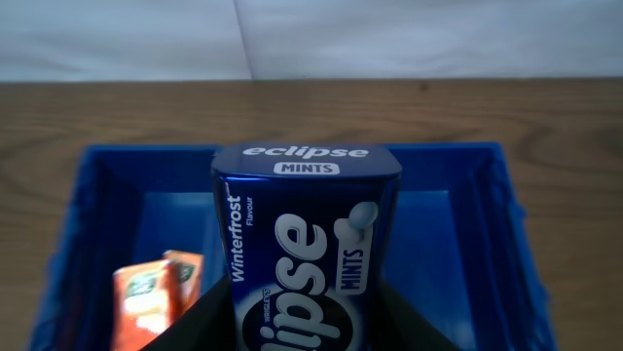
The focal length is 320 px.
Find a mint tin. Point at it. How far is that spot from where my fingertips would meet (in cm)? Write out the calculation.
Where the fingertips would meet: pixel (310, 276), depth ≈ 9.9 cm
Mint tin: pixel (307, 234), depth ≈ 6.3 cm
Forward = object depth − fingertip depth = 6.3 − 9.9 = -3.6 cm
Right of the fingertips ≈ -0.1 cm
Down from the fingertips ≈ -2.0 cm
Total distance = √(forward² + right² + down²) = √((-3.6)² + (-0.1)² + (-2.0)²) = 4.1 cm
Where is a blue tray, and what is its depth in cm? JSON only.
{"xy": [476, 166], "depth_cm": 24.7}
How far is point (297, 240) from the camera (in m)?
0.063
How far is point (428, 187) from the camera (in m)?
0.292
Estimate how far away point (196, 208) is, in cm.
28.9
